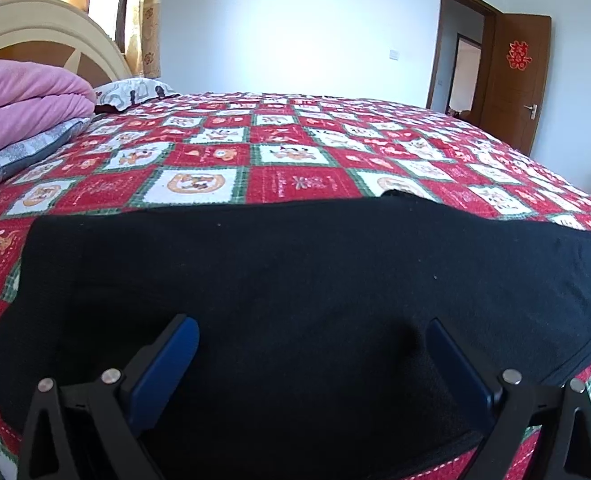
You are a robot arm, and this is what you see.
| the spot at [304, 82] depth from viewpoint | 2052mm |
| the spot at [348, 414] compared to the spot at [487, 431], nearer | the spot at [487, 431] |
| pixel of the black pants | [319, 283] |
